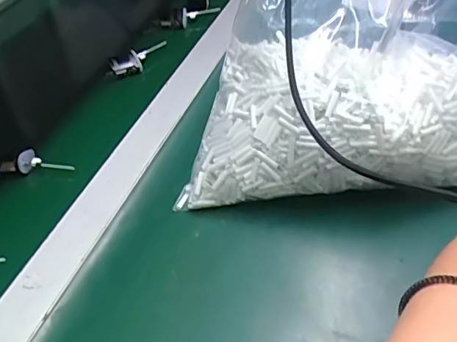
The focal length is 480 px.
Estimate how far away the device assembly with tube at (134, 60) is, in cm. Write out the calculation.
Endpoints: (111, 59), (165, 45)
Real span ≈ 8.0 cm
Apparent span = √((165 − 111)² + (59 − 45)²) = 56 px
Distance from the camera = focal length × real span ÷ apparent span = 480 × 8.0 ÷ 56 = 68.6 cm
